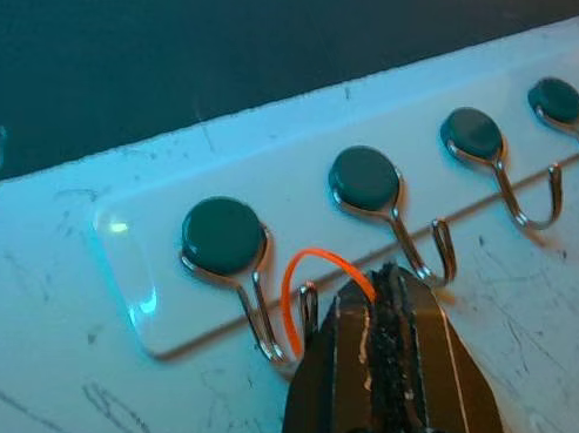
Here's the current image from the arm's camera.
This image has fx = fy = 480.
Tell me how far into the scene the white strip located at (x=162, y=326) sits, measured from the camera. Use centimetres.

12.1

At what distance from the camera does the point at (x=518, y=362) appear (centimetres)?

14.0

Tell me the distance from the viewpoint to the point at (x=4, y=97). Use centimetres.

15.2

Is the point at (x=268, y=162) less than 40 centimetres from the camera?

yes

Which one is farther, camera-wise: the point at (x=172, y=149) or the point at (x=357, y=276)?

point at (x=172, y=149)

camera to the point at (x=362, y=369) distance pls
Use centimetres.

7.8

